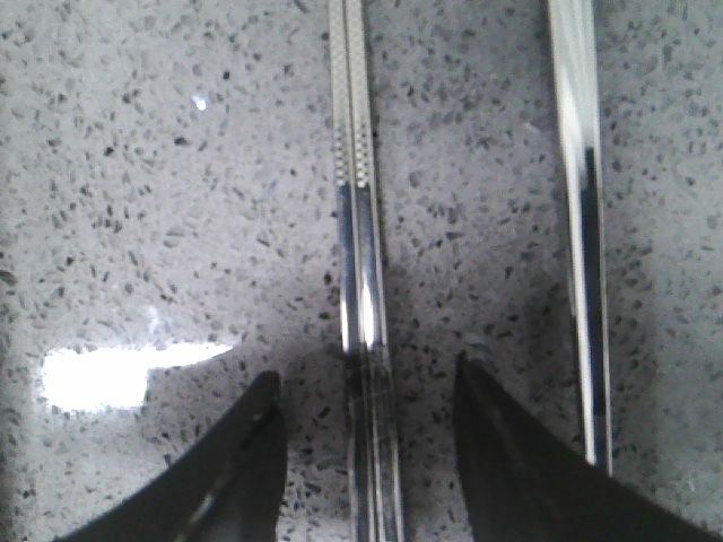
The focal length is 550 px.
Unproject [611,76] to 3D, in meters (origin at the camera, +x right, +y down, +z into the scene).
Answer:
(0.054, -0.039, 0.120)

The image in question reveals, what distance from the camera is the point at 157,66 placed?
119 mm

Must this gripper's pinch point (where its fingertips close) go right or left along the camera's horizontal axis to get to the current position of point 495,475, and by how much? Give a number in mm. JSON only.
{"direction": "right", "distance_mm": 18}

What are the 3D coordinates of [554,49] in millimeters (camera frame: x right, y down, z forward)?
(42, -44, 119)

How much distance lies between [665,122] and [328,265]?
0.079 metres

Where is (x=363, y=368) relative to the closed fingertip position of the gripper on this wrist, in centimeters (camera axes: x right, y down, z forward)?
(-0.2, -0.7, 0.8)

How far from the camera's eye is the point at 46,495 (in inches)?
4.99

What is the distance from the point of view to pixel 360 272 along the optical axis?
4.83 inches

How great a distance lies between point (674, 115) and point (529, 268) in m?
0.045

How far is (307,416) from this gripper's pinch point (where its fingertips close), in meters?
0.017

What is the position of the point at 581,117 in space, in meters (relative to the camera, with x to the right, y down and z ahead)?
(0.048, -0.030, 0.119)

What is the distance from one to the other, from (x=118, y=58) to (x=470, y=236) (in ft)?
0.278

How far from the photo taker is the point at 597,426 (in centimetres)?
12.5

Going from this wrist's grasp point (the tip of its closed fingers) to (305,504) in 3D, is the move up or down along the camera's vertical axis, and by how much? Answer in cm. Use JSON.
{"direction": "down", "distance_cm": 2.4}

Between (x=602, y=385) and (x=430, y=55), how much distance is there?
0.081 metres

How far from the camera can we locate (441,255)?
12.3 centimetres

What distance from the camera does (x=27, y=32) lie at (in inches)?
4.68

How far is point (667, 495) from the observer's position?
127 millimetres

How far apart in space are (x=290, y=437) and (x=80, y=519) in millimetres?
51

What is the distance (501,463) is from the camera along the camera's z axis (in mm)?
81

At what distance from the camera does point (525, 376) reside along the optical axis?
4.91 inches

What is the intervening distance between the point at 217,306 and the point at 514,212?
2.70 inches
